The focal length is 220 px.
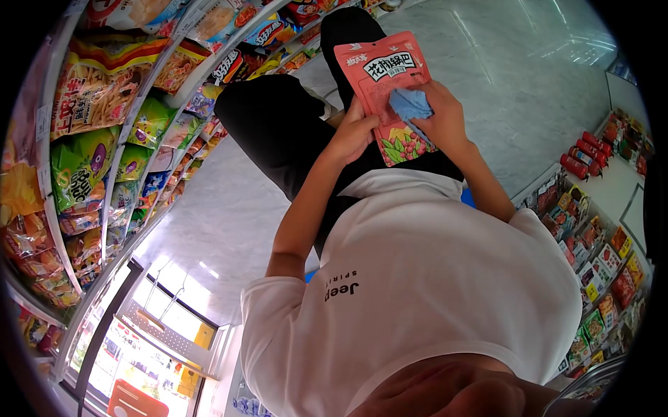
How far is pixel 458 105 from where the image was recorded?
0.289 metres

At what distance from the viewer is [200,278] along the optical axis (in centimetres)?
190.8

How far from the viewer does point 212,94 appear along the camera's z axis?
1.748ft

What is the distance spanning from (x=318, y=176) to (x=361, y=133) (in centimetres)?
10.7

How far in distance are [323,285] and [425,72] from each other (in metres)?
0.417

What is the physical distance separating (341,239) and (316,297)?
0.399ft

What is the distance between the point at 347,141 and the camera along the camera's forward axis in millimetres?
348

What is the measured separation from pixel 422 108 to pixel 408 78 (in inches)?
3.27

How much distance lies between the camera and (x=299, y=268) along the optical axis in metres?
0.412

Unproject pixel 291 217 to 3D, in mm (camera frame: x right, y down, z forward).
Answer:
(-80, 17, 405)

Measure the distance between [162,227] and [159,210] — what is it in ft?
2.216

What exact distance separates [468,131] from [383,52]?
102.5 cm

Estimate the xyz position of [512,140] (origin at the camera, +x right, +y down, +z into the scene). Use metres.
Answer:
(1.283, -0.490, 1.101)

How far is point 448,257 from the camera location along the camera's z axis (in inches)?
8.84

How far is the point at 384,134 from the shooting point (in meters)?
0.376

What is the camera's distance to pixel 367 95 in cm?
34.8

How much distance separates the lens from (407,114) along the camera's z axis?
0.304 meters

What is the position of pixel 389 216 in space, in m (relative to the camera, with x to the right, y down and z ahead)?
(0.086, 0.013, 0.327)
